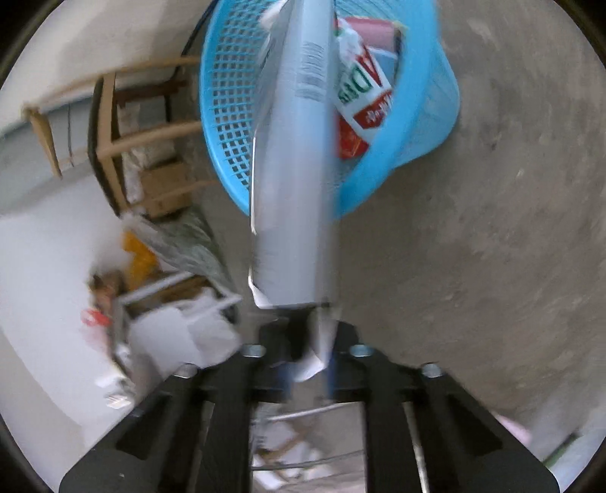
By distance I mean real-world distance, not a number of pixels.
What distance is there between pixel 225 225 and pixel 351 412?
895 mm

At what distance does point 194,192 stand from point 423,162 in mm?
1147

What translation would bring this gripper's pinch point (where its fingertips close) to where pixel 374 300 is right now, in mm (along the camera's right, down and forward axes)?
(142, 74, 351)

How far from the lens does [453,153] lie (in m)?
0.261

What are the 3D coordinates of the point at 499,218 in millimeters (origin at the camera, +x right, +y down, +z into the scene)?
(266, -42, 242)

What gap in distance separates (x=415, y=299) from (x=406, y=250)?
0.320 feet

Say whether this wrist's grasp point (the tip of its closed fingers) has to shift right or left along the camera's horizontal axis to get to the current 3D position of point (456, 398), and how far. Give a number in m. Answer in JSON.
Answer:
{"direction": "right", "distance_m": 0.042}

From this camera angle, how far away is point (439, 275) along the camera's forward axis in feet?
1.143

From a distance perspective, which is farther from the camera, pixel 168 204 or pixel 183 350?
pixel 168 204

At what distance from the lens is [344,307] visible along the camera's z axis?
0.565 meters

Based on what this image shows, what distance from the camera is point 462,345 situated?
0.345 meters

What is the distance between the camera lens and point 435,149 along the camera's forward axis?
279mm

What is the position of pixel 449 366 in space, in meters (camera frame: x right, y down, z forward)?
(0.295, 0.244, 0.377)

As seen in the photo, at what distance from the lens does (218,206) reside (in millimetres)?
921

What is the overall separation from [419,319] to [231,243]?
785 mm

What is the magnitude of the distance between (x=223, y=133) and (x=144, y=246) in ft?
5.439

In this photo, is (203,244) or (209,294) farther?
(209,294)

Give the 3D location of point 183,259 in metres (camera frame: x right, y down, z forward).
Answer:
(-0.641, 0.054, 1.079)

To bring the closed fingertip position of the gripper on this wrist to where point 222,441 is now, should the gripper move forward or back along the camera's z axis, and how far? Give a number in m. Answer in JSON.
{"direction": "back", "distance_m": 0.091}

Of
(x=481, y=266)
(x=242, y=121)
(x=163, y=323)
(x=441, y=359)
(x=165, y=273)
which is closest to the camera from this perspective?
(x=242, y=121)

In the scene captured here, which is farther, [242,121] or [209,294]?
[209,294]

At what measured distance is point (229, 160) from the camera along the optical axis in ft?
0.700

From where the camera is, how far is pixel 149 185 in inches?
42.38

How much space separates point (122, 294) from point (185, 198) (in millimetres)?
995

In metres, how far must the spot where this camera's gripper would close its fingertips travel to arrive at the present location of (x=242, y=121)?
0.203

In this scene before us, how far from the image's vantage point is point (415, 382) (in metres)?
0.061

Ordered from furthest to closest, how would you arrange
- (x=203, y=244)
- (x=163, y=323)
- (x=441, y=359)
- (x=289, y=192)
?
(x=203, y=244)
(x=163, y=323)
(x=441, y=359)
(x=289, y=192)
